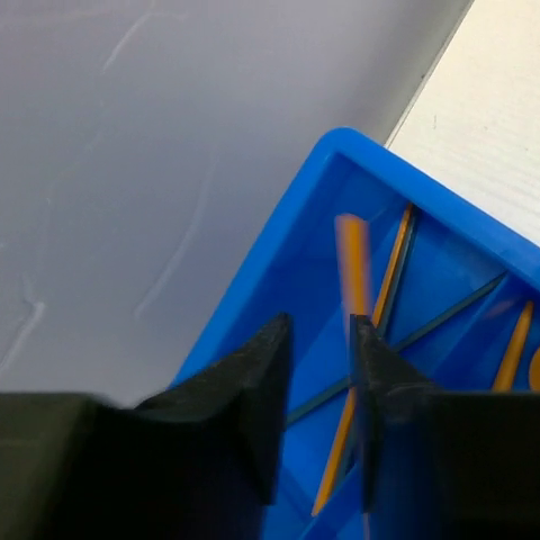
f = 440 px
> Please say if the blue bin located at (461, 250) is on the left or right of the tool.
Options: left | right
right
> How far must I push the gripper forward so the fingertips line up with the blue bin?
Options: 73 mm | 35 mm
73 mm
